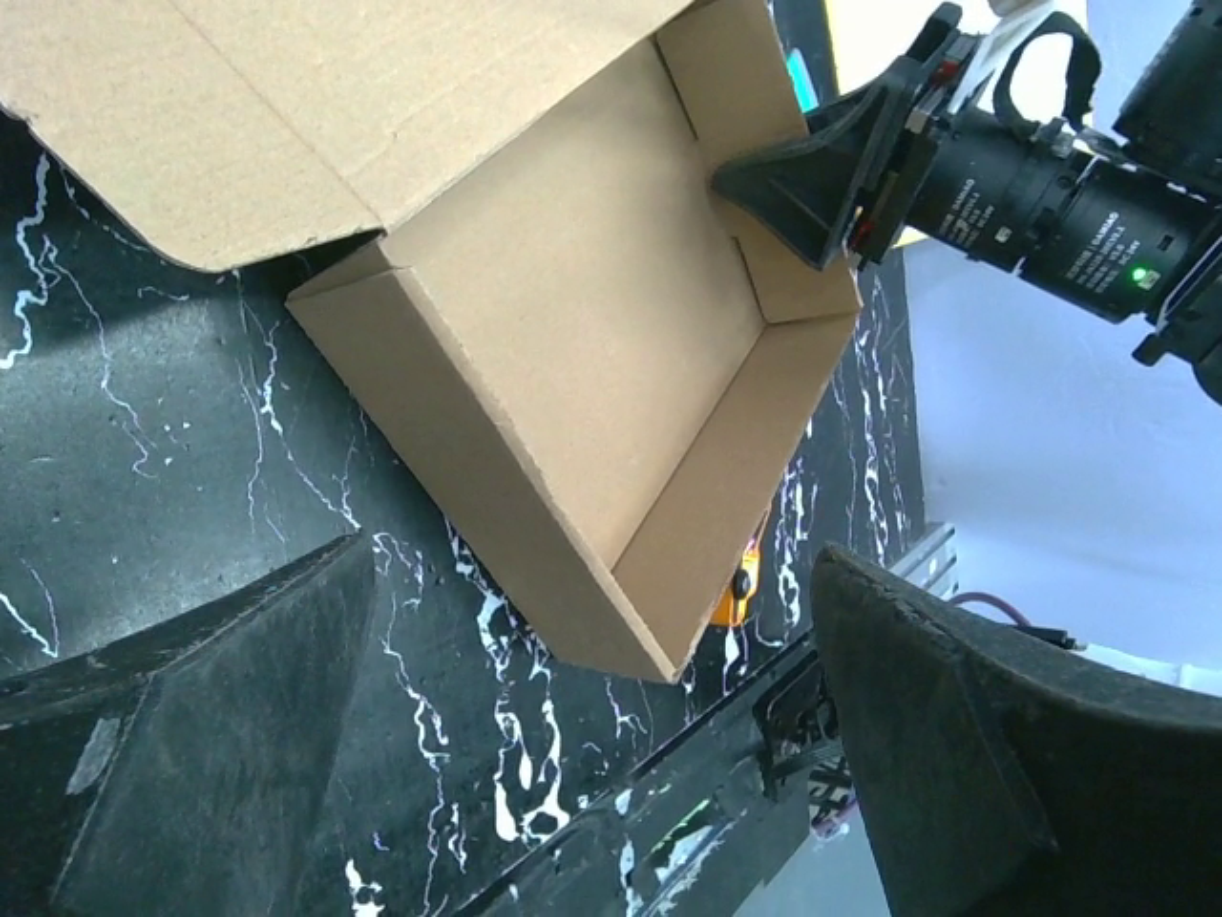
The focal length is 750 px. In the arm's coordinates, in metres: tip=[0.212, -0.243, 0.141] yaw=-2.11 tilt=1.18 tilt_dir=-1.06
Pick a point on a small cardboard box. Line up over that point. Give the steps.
Small cardboard box: at (587, 352)
Spot straight below the gripper: (276, 538)
Error right in the picture ≈ 0.139 m
Error up in the picture ≈ 0.080 m
Picture right, in the arm's axes = (cos(yaw), sin(yaw)) = (cos(-2.11), sin(-2.11)) = (-0.513, -0.858)
Picture up, in the arm's axes = (-sin(yaw), cos(yaw)) = (0.858, -0.513)
Move = error right × picture right + error up × picture up = 0.139 × (-0.513, -0.858) + 0.080 × (0.858, -0.513) = (-0.003, -0.160) m
New position = tip + move = (0.212, -0.243) + (-0.003, -0.160) = (0.209, -0.403) m
Length of the move = √((-0.003)² + (-0.160)²) = 0.160 m
Lined up before moving (within 0.02 m)? 0.160 ≥ 0.02, so no
